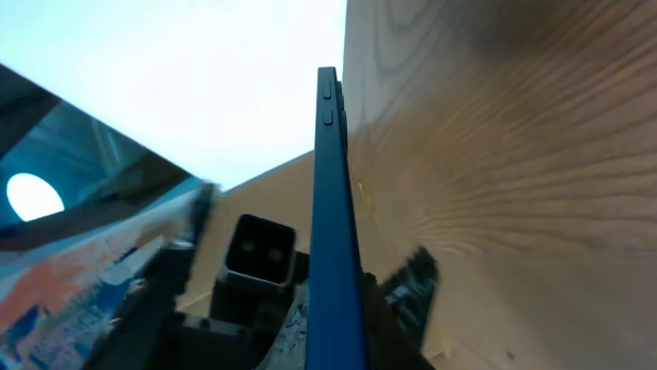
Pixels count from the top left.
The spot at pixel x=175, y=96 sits 47.7cm from the camera.
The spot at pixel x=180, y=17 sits 35.0cm from the camera.
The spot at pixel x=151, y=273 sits 11.7cm from the camera.
